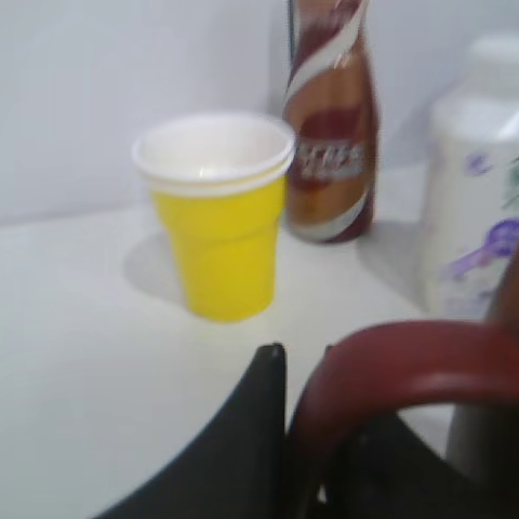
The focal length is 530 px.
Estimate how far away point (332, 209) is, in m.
0.301
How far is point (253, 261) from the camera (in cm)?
24.6
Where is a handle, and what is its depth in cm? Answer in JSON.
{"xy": [393, 367], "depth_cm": 7.1}
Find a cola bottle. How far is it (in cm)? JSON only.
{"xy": [330, 110], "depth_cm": 27.7}
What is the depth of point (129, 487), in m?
0.190
